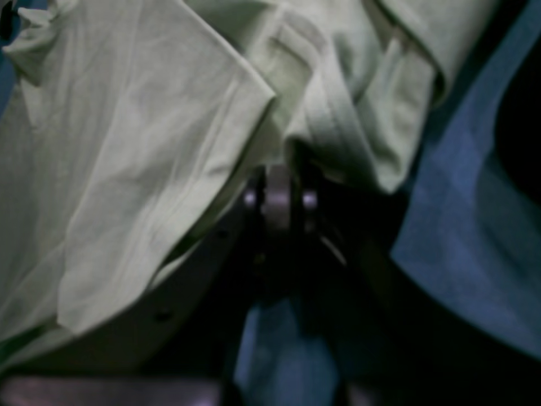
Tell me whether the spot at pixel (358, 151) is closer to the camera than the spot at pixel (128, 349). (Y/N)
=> N.
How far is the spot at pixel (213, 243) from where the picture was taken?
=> Approximately 8.0 cm.
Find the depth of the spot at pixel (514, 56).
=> Approximately 8.5 cm.
